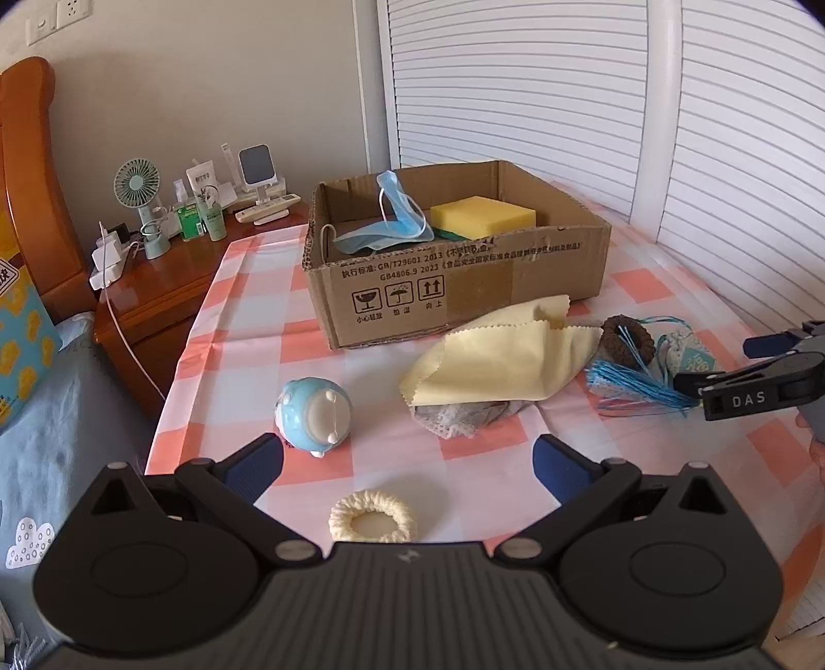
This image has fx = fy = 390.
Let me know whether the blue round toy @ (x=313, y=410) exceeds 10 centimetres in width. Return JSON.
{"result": false}
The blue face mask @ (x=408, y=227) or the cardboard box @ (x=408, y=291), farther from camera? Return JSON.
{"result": "blue face mask"}
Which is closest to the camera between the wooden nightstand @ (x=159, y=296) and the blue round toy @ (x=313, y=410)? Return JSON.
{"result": "blue round toy"}
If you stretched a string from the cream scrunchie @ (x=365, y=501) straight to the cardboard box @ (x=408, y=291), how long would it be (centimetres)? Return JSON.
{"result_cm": 15.0}
